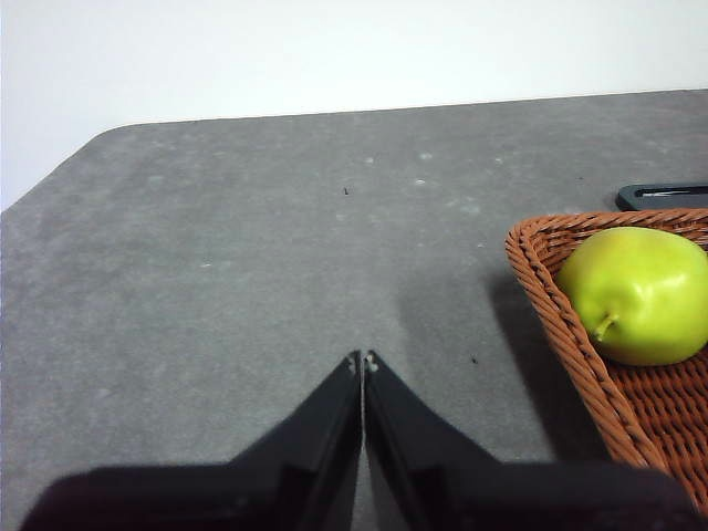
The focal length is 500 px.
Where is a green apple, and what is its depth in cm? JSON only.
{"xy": [633, 281], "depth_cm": 23.2}
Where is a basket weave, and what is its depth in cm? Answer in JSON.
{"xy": [647, 409], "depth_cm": 24.7}
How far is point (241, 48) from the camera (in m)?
0.673
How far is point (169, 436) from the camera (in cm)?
26.4
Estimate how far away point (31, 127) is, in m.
0.704
